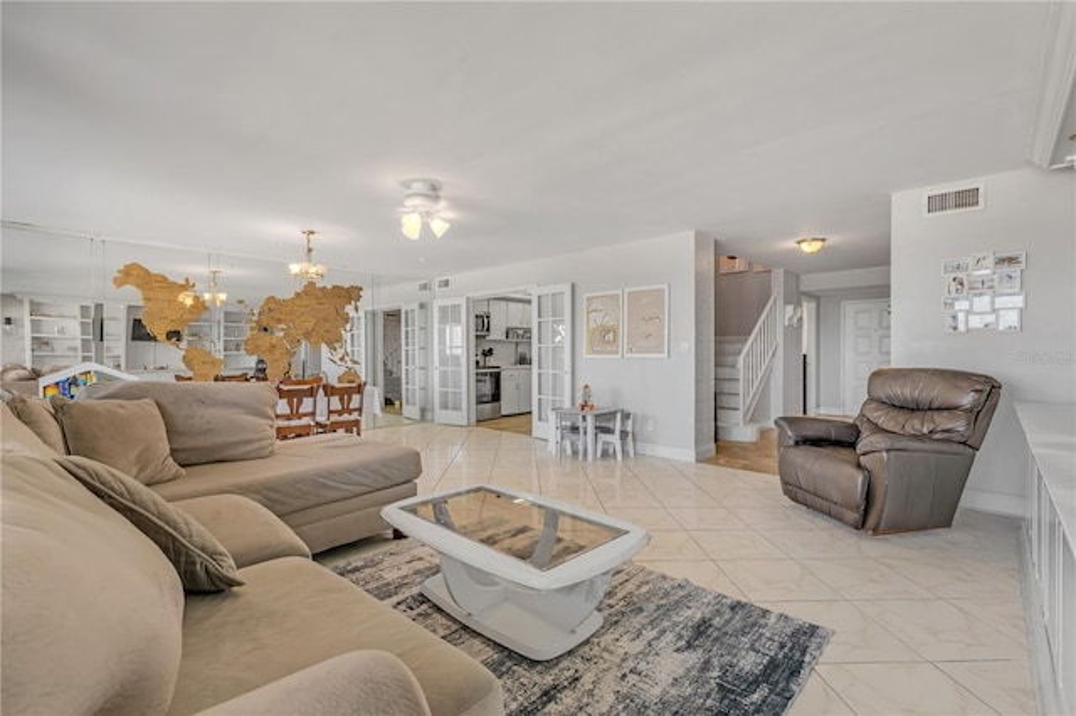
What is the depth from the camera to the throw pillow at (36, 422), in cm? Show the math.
Opposite edges: (8, 397), (66, 452)
True size across the line of sight ≈ 33.0 cm
Size in pixels = √((66 − 8)² + (452 − 397)²) = 80 px
Focal length ≈ 490 px
Depth = focal length × true size ÷ size in pixels = 490 × 33.0 ÷ 80 = 202.1 cm
